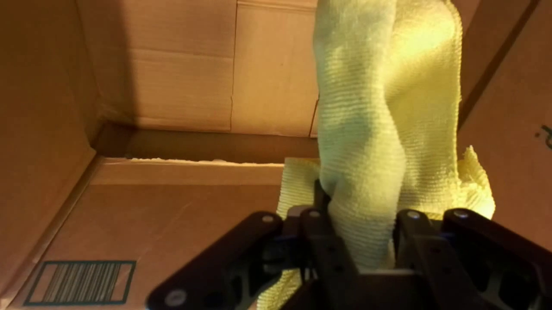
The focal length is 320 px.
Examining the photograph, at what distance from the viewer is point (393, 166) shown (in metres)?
0.121

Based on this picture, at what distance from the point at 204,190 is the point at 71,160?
0.142 m

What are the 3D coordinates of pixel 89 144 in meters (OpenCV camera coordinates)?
(-0.224, -0.016, 0.379)

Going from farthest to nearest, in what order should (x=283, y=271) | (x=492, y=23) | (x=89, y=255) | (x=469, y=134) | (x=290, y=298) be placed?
1. (x=469, y=134)
2. (x=492, y=23)
3. (x=89, y=255)
4. (x=283, y=271)
5. (x=290, y=298)

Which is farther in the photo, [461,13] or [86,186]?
[461,13]

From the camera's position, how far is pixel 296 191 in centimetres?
16.0

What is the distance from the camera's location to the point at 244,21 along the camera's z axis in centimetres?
37.4

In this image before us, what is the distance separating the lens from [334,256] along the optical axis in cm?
9.4

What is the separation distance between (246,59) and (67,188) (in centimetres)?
25.1

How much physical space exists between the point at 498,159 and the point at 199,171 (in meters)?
0.367

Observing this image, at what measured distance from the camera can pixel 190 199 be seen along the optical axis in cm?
35.9

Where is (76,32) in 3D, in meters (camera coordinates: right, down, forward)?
(-0.220, -0.138, 0.349)

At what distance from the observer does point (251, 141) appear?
471mm

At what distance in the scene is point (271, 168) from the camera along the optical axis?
41.7 centimetres

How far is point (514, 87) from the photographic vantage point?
36.3 centimetres

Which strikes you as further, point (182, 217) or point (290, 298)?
point (182, 217)

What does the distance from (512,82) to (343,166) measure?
0.353 metres
